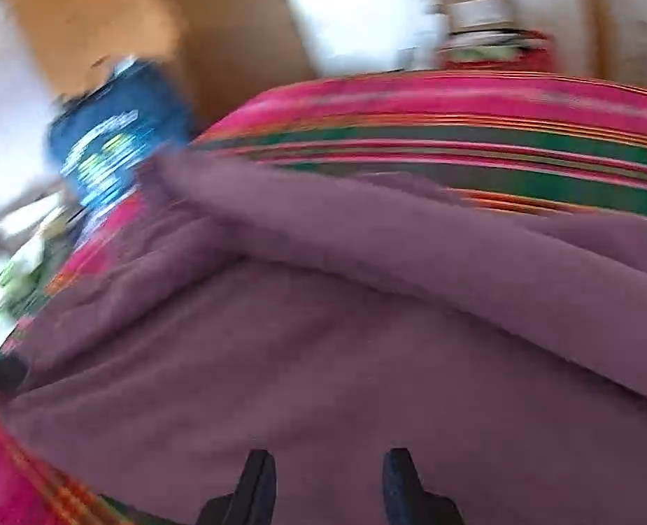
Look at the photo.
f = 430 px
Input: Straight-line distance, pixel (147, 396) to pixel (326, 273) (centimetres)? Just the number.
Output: 12.1
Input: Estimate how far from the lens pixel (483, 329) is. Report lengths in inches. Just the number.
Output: 6.5
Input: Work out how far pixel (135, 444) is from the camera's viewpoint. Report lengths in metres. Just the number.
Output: 0.194
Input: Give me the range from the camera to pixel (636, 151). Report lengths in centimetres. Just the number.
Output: 28.2
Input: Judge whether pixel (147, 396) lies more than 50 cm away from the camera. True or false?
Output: false
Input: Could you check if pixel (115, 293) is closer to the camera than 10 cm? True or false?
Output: false
